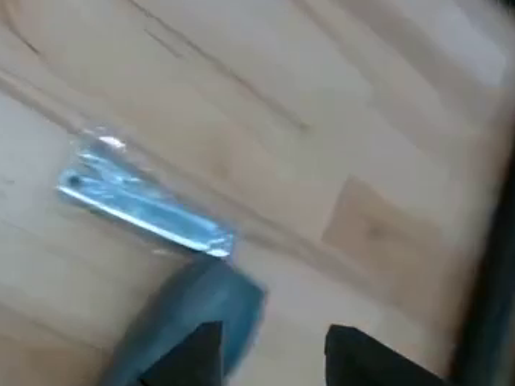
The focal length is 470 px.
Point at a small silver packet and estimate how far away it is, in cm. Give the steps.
Position in the image: (146, 213)
Endpoints: (75, 160), (232, 239)
Size in pixels = √((232 - 75)² + (239 - 160)²) = 176 px
Real size ≈ 7.8 cm
Distance from the camera = focal length · real size / size in pixels = 470 · 7.8 / 176 = 20.8 cm
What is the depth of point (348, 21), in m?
0.272
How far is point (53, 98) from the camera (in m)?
0.202
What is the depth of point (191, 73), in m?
0.230
